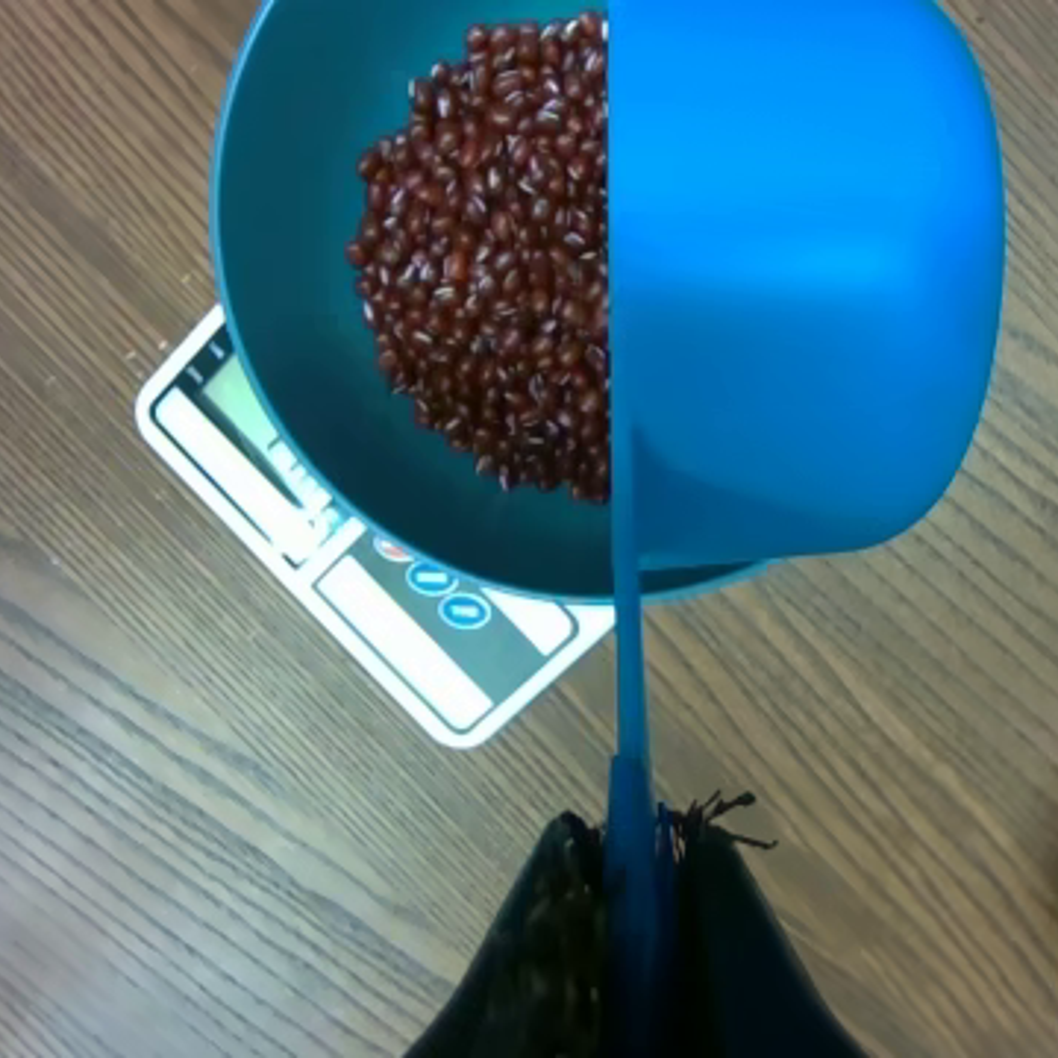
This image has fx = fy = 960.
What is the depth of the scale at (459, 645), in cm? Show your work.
True size ≈ 15.4 cm
Edges: (148, 385), (543, 690)
Size in pixels = sqrt((543 - 148)^2 + (690 - 385)^2) = 499 px
Depth = focal length * true size / size in pixels = 960 * 15.4 / 499 = 29.6 cm
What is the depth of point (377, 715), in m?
0.316
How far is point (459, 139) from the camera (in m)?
0.245
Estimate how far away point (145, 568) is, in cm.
31.2
